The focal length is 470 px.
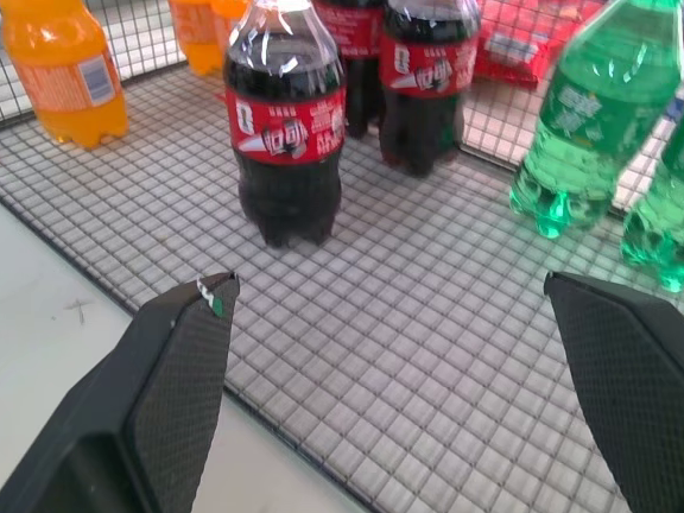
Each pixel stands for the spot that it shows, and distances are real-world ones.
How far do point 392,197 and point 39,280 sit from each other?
230 millimetres

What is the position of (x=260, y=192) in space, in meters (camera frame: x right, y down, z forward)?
(-0.045, -0.035, 0.260)

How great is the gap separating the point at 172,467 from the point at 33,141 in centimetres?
40.4

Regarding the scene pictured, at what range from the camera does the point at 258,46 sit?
22.0 centimetres

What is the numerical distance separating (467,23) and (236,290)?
9.99 inches

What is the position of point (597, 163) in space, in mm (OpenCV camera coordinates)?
(147, -54, 264)

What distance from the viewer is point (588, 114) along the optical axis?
24.8 centimetres

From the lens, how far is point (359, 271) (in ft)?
0.945

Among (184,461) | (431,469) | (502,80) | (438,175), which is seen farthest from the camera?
(502,80)

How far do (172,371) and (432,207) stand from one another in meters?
0.288

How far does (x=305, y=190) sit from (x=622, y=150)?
0.585 ft

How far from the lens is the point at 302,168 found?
25.2 cm

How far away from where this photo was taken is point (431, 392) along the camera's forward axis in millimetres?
230

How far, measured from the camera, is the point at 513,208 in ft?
1.064

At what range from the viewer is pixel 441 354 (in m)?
0.246

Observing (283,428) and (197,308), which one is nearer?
(197,308)

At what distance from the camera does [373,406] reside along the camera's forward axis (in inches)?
8.80

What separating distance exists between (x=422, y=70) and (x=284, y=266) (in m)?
0.149

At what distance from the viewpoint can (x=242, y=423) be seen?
21.5 cm

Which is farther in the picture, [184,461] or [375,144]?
[375,144]

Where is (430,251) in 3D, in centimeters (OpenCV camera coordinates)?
(5.8, -0.3, 30.4)

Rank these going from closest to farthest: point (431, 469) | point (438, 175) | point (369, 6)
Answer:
point (431, 469)
point (369, 6)
point (438, 175)

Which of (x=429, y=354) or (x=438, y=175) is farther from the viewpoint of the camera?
(x=438, y=175)
